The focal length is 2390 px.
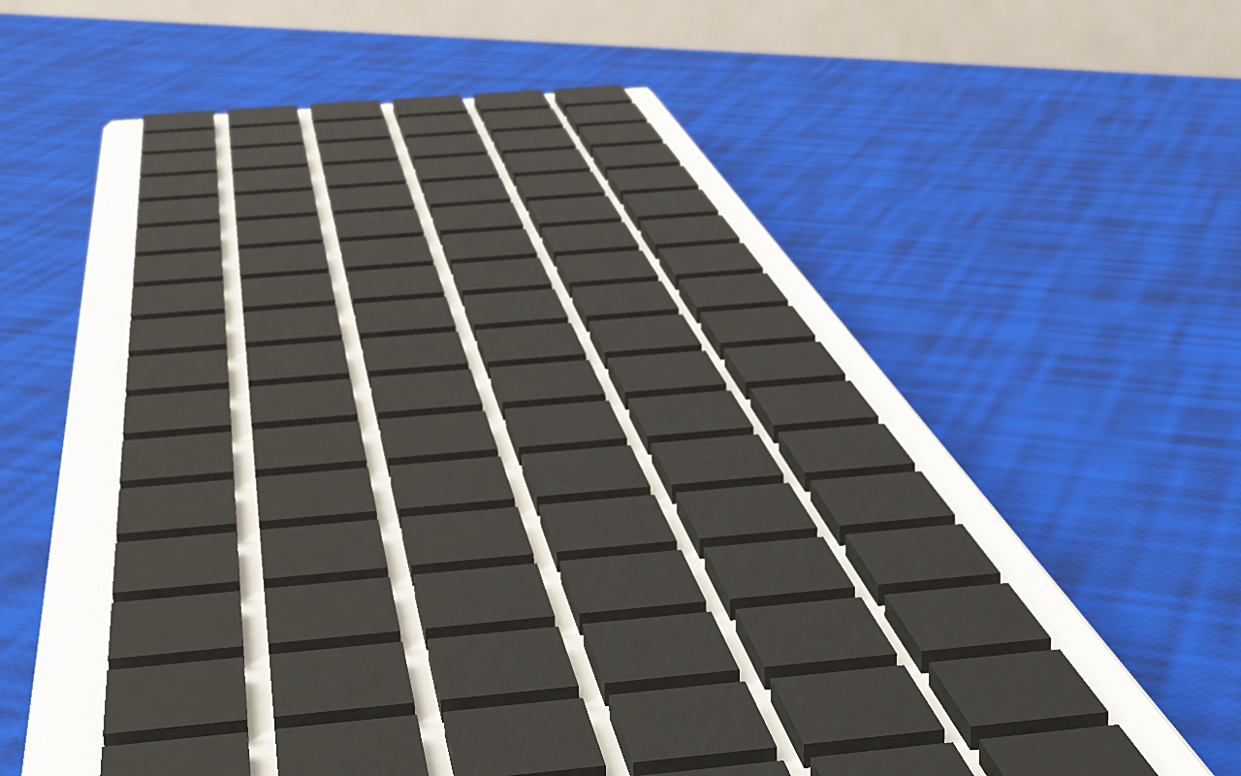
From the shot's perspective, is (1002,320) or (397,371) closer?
(397,371)

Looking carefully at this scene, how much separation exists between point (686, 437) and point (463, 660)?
0.255 ft

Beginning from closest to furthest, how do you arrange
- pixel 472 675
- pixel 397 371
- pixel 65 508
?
pixel 472 675
pixel 65 508
pixel 397 371

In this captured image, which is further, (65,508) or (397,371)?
(397,371)

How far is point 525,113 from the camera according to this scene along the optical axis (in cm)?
53.9

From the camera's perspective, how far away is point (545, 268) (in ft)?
1.437

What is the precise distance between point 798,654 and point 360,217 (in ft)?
0.668

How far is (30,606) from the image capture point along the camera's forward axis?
13.36 inches

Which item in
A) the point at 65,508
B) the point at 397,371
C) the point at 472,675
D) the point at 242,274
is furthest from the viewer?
the point at 242,274

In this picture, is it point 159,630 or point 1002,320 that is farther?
point 1002,320

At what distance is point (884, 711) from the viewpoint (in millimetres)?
268

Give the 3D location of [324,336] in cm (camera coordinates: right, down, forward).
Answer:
(-4.9, -0.9, 39.5)

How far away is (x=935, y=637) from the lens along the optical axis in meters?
0.285

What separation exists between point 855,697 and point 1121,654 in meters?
0.061

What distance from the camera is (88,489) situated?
0.343 metres

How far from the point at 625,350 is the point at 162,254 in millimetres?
106

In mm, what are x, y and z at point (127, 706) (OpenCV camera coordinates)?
(-56, 36, 273)

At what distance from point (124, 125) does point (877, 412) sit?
24.9cm

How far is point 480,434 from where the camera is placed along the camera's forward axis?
0.352m

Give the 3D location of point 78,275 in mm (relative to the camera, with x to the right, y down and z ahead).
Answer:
(-111, -23, 488)

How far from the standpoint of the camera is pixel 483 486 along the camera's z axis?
333 millimetres

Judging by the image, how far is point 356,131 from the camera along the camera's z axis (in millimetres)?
526

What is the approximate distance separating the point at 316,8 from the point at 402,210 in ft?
6.589
